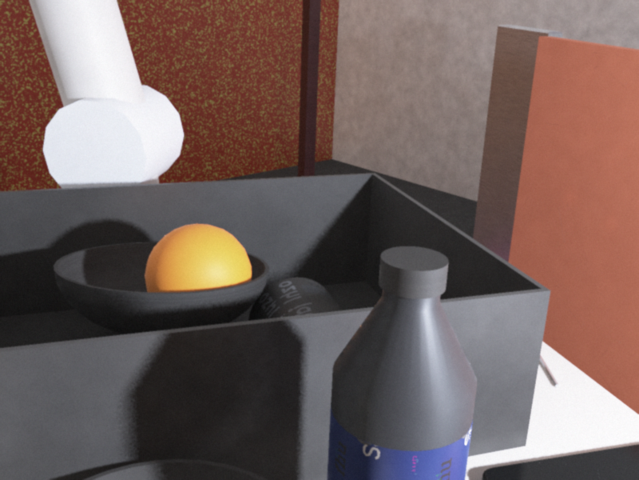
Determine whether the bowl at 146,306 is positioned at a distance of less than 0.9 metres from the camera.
Yes.
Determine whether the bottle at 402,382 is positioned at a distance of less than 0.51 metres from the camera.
Yes.
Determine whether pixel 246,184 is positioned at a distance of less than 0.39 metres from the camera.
No.
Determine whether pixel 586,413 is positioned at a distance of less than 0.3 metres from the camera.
No.
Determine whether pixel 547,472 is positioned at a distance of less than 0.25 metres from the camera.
No.
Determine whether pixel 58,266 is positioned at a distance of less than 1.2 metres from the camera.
Yes.
